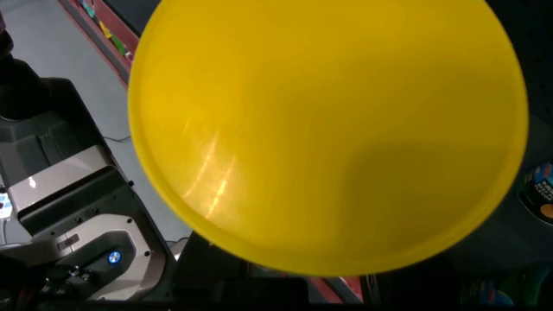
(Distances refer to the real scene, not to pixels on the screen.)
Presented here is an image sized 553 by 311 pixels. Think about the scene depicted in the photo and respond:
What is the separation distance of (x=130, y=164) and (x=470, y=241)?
144.4 cm

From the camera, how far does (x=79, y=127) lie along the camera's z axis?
49.5 centimetres

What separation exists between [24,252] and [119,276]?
0.122 meters

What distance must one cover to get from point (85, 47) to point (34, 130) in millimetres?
1377

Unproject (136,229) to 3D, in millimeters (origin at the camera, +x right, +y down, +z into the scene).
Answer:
(-203, 107, 416)

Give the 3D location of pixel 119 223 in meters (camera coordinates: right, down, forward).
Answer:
(-0.232, 0.100, 0.421)

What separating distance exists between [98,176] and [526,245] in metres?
0.568

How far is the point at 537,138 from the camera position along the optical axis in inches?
13.14

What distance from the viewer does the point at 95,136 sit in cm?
49.2

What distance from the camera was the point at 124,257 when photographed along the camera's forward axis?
1.325 feet

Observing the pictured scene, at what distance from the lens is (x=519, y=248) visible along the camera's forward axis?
27.6 cm

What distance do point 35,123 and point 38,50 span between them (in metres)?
1.484

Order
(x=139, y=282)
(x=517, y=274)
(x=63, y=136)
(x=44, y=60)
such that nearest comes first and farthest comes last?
(x=517, y=274), (x=139, y=282), (x=63, y=136), (x=44, y=60)

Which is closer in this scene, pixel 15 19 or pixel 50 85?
pixel 50 85

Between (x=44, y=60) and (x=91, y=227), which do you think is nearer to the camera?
(x=91, y=227)

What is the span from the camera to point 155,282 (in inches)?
14.80

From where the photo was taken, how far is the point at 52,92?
513mm

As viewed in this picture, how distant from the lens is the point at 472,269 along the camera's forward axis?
271 millimetres

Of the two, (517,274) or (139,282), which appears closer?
(517,274)

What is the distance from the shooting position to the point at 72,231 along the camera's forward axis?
1.366ft

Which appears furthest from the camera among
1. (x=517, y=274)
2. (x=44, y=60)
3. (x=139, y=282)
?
(x=44, y=60)

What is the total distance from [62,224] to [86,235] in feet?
0.188

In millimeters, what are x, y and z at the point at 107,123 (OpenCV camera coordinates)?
(-847, -165, 1427)
